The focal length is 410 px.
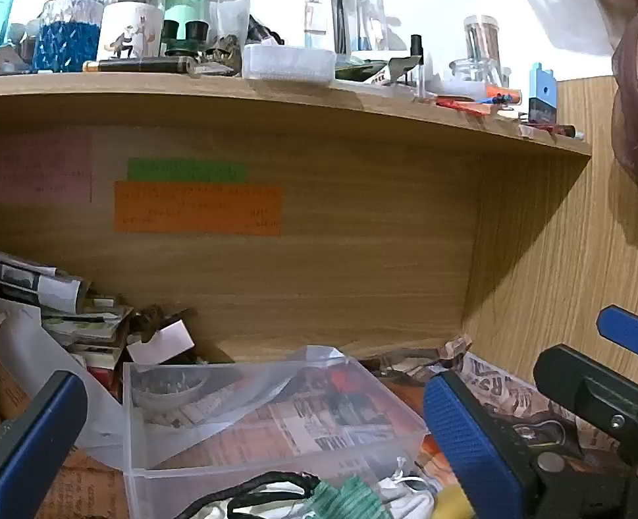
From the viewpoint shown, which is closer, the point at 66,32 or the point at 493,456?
the point at 493,456

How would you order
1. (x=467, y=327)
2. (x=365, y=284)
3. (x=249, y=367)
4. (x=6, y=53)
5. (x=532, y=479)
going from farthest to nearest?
(x=467, y=327) → (x=365, y=284) → (x=249, y=367) → (x=6, y=53) → (x=532, y=479)

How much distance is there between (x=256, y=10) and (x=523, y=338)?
56.3 cm

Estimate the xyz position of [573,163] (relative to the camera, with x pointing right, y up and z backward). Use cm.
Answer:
(31.9, 11.5, -41.9)

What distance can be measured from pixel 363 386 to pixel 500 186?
1.152ft

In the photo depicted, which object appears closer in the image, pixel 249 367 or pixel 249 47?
pixel 249 47

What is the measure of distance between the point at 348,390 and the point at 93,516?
0.31 m

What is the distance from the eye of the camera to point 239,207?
0.49 meters

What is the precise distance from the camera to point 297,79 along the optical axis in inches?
10.08

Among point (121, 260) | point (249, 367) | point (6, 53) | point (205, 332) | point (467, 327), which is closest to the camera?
point (6, 53)

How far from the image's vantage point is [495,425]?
0.276 ft

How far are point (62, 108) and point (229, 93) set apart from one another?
157 millimetres

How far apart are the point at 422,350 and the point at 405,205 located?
9.04 inches

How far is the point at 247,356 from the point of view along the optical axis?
0.53m

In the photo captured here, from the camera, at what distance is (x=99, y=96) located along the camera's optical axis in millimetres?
235

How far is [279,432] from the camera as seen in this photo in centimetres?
41.4

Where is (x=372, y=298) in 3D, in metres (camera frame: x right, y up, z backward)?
(0.078, -0.056, -0.578)

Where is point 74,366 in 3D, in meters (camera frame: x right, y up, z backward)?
(-0.234, -0.106, -0.331)

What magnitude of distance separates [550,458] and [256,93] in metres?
0.26

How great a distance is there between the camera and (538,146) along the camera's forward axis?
383 mm

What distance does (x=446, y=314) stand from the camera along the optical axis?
629 millimetres

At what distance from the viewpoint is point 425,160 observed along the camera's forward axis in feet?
1.83
